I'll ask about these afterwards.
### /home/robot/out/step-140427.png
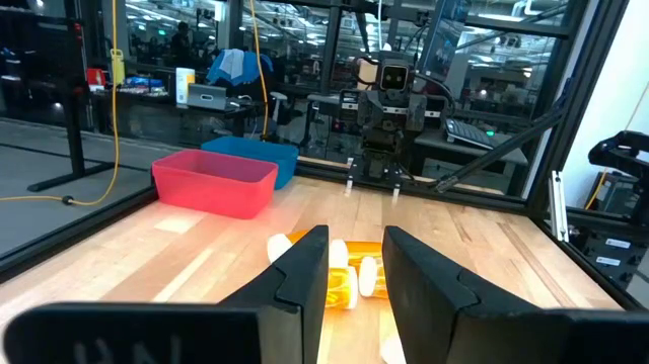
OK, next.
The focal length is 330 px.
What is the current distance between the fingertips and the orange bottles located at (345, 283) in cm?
26.7
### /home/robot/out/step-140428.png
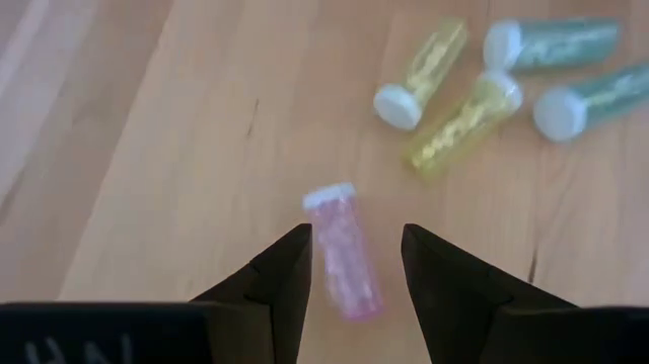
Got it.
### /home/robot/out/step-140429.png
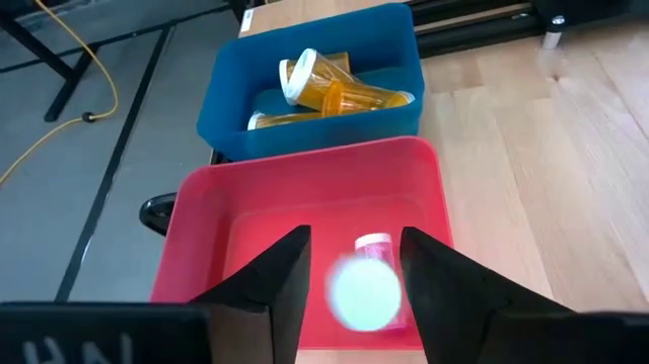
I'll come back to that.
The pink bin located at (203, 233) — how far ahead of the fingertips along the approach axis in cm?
12.2
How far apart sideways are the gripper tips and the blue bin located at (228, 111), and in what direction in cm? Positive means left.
10.2
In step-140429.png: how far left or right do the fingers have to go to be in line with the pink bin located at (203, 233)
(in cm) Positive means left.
10.4
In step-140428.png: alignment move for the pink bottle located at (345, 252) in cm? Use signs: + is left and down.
0.2, 3.2
